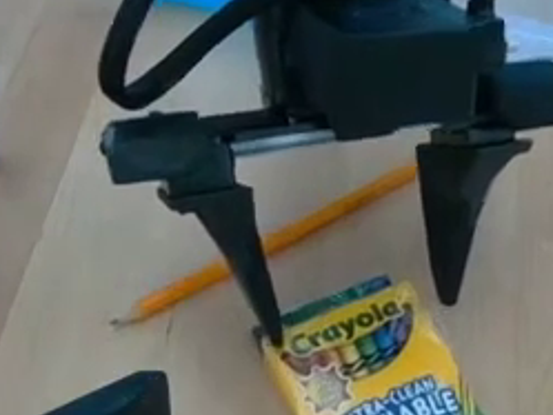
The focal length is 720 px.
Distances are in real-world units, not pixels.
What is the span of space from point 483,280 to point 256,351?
0.116 metres

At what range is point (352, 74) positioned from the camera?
22.0cm

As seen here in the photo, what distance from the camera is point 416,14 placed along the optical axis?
22.7 cm

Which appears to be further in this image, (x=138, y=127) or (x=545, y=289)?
(x=545, y=289)

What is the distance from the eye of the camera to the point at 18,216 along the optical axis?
378mm

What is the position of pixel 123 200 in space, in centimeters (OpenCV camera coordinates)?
(-7.6, -0.2, 38.0)

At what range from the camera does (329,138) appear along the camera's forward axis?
0.282 m

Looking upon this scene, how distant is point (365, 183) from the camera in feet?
1.244

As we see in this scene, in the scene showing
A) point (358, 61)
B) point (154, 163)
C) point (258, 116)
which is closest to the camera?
point (358, 61)

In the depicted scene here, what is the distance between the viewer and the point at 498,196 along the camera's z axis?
1.216 feet

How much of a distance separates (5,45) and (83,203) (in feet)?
0.397

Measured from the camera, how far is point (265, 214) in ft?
1.219

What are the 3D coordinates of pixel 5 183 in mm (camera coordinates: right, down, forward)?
(-136, -11, 389)

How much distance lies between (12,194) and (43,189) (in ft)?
0.050

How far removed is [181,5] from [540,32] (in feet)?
0.705

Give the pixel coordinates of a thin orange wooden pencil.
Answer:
[278,240]

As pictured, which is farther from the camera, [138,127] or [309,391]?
[309,391]

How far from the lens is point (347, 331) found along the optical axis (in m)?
0.303
